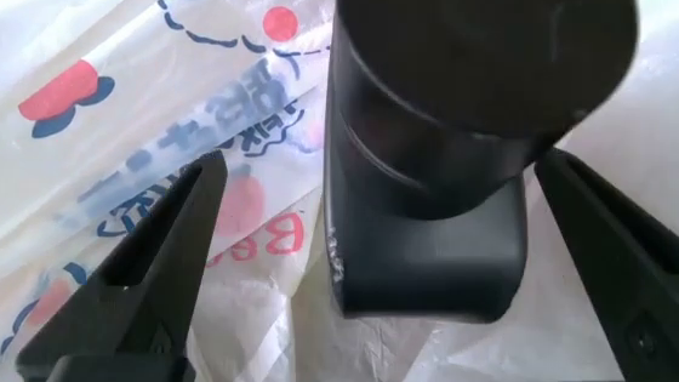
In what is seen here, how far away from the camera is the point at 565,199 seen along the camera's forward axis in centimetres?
10.2

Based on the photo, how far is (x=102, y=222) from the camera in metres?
0.15

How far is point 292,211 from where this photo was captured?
16.6 cm

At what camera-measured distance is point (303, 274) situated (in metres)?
0.15

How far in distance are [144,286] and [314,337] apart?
83mm

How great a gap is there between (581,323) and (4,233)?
0.704 feet

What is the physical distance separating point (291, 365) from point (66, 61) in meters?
0.13

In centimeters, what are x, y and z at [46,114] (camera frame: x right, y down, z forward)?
(-10.1, -2.7, 13.8)

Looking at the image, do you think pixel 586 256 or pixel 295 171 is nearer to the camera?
pixel 586 256

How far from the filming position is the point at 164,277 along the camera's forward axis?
0.265 ft

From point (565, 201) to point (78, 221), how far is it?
0.17 metres

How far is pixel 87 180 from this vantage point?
0.15 m

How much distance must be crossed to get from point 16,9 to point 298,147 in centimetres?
10.5

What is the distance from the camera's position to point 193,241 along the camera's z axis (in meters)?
0.10

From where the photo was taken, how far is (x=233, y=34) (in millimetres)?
152

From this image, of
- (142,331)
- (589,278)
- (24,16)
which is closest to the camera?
(142,331)

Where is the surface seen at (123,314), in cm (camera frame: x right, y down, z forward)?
(-3.7, 2.1, 7.0)

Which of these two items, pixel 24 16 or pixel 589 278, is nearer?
pixel 589 278

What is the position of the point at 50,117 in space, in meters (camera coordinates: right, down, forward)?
(-0.101, -0.026, 0.139)

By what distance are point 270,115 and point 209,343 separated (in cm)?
9.4

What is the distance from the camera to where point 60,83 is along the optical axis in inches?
5.43

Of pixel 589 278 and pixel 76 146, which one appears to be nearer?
pixel 589 278

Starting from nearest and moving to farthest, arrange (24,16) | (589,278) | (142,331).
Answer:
(142,331) → (589,278) → (24,16)
